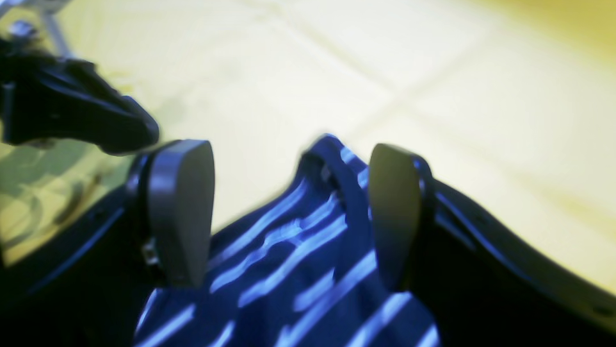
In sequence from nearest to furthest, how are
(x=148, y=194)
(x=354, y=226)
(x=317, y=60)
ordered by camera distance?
(x=148, y=194) < (x=354, y=226) < (x=317, y=60)

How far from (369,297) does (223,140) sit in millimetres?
185

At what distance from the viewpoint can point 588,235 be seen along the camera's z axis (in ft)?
0.889

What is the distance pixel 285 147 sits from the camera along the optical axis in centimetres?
31.7

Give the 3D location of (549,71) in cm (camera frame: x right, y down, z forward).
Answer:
(23.7, -10.0, 36.1)

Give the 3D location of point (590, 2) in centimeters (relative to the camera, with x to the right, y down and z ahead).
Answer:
(31.9, -19.3, 41.7)

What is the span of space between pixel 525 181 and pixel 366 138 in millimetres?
133

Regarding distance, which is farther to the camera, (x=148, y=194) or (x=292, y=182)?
(x=292, y=182)

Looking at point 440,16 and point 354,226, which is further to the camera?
point 440,16

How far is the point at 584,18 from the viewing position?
404 mm

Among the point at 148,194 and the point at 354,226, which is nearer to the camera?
the point at 148,194

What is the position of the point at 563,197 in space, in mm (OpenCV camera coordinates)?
(201, 19, 289)

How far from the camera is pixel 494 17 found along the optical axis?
0.403 meters

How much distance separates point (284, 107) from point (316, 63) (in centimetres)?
6.6

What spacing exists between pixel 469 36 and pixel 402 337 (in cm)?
31.6

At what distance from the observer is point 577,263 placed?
25.9cm

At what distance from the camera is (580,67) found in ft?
1.195

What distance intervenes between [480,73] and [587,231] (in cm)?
17.1

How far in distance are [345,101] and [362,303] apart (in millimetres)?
188

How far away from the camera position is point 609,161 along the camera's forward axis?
0.998 ft

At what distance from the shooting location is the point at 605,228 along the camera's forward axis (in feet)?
0.896

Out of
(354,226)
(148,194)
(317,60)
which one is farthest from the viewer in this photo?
(317,60)

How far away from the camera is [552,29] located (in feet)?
1.292
